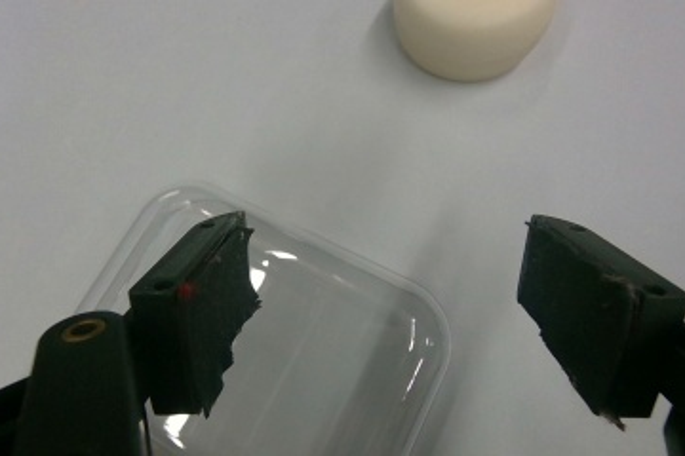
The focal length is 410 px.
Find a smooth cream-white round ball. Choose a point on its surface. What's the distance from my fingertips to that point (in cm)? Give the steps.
Where the fingertips would meet: at (383, 255), depth ≈ 11.4 cm
Smooth cream-white round ball: at (467, 38), depth ≈ 16.2 cm
Ahead = object depth - fingertip depth = 16.2 - 11.4 = 4.8 cm
Right of the fingertips ≈ 3.7 cm
Down from the fingertips ≈ -8.2 cm
Total distance = √(ahead² + right² + down²) = √(4.8² + 3.7² + (-8.2)²) = 10.2 cm
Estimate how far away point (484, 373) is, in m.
0.152
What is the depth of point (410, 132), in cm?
18.5
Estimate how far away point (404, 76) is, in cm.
19.3
